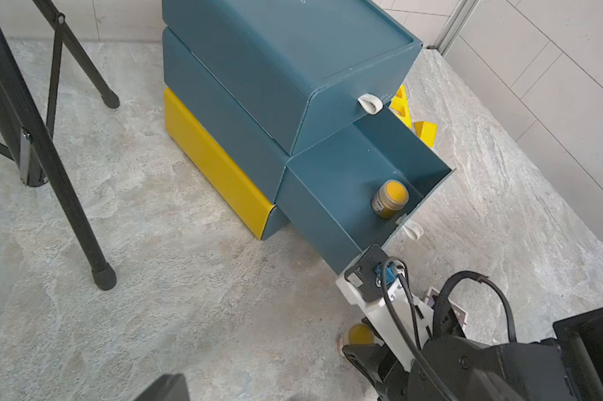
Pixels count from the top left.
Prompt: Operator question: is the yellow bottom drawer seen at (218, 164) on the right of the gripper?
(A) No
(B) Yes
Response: (A) No

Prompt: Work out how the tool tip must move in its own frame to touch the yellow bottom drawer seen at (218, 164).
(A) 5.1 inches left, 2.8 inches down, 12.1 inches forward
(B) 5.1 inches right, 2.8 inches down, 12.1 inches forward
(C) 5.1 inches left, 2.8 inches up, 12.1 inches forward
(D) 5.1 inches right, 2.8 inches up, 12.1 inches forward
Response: (A) 5.1 inches left, 2.8 inches down, 12.1 inches forward

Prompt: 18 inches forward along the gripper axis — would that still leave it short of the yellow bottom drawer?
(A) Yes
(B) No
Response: (B) No

